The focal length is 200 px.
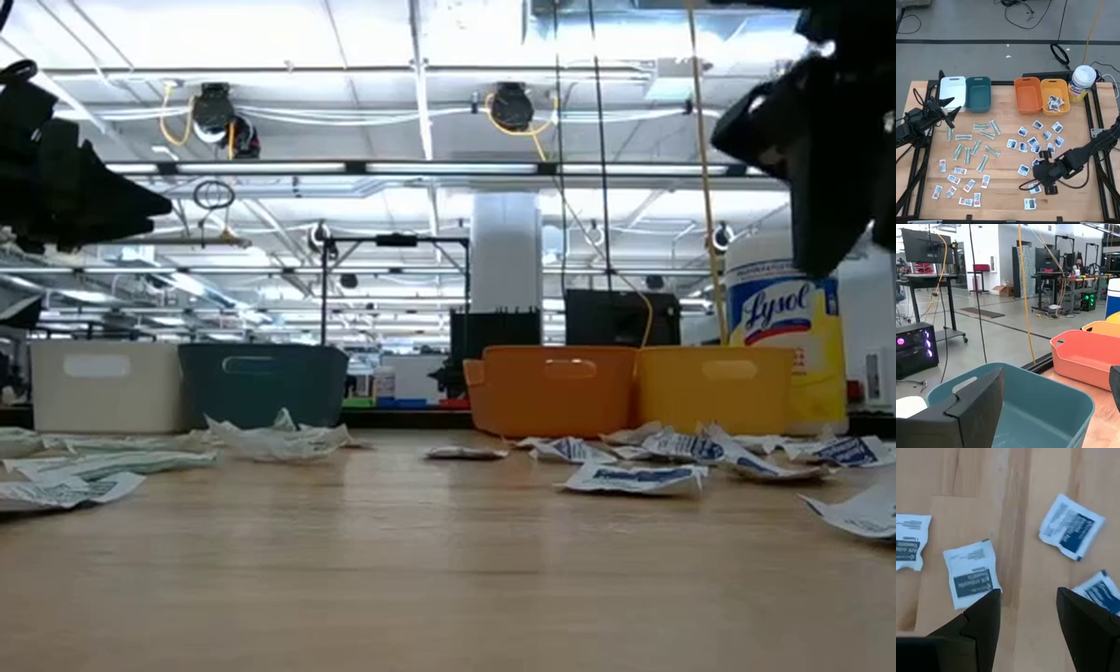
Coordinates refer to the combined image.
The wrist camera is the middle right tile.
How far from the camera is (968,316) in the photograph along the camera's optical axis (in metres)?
3.892

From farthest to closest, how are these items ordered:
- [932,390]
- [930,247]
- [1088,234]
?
1. [1088,234]
2. [930,247]
3. [932,390]

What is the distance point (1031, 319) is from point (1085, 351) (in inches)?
120.80

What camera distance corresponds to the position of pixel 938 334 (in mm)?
2627

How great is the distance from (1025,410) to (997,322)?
10.189 feet

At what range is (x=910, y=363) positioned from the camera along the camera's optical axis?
198.4 cm

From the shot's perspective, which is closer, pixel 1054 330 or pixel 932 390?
pixel 932 390

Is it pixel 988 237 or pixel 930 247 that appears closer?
pixel 930 247

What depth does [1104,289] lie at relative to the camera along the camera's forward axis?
15.301ft

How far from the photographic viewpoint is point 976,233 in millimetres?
5092

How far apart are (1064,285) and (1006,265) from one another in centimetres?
182.7

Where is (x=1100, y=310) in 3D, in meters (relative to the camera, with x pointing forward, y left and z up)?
(4.108, -2.005, 0.560)

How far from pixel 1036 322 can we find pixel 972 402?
3422 mm

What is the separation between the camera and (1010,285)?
17.433 ft

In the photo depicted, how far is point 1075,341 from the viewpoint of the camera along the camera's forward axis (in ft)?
1.778

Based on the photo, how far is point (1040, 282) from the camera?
3.945m

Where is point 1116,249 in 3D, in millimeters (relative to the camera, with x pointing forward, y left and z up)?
(4441, -2563, 2047)
